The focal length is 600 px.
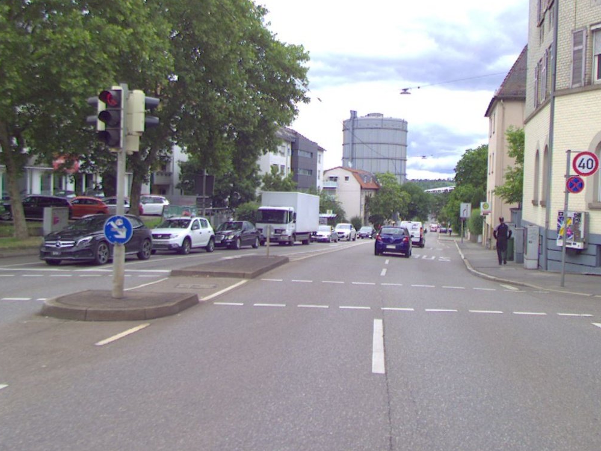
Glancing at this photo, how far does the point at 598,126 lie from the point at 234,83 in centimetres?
1866

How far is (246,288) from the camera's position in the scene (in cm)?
1206

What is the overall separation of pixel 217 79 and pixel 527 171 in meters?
14.6

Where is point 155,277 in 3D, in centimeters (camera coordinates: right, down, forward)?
(-330, 113, 1367)

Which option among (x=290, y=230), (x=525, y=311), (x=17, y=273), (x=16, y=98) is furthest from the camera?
(x=290, y=230)

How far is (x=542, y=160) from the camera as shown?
20.7 metres

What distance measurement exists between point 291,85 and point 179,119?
276 inches

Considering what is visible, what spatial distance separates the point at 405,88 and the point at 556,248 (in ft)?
37.2

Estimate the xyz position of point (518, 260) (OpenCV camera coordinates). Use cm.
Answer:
(901, 136, 2465)

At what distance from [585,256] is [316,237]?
31159 millimetres

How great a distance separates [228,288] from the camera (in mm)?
11944

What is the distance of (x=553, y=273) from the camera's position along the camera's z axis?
679 inches

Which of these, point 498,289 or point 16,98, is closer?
point 498,289

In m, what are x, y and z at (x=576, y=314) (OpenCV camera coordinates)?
(4.29, 1.32, 9.30)

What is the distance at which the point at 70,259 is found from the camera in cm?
1701

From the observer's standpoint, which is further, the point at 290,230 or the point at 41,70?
the point at 290,230

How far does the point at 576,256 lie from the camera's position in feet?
57.4

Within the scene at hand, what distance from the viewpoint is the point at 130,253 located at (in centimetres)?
1927

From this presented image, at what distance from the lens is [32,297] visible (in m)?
10.1

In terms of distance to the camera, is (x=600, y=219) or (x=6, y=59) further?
(x=6, y=59)

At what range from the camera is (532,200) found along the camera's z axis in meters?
23.3

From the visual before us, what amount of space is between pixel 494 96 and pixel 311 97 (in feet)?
47.7

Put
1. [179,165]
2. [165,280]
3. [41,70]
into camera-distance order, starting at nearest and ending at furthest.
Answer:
[165,280] < [41,70] < [179,165]
